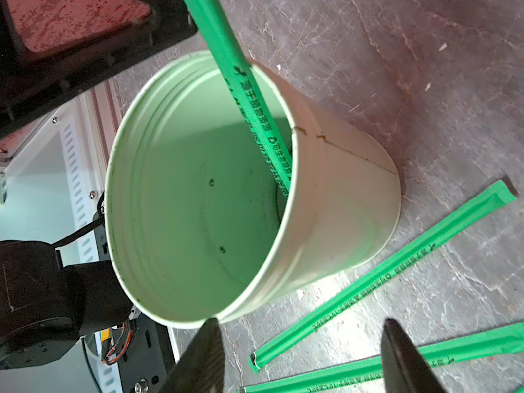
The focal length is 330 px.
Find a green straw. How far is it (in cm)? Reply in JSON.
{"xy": [495, 196], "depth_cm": 21.2}
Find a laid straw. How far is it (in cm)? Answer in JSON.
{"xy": [518, 337], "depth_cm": 19.7}
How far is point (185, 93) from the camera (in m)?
0.166
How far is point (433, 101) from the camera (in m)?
0.242
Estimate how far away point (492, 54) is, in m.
0.228
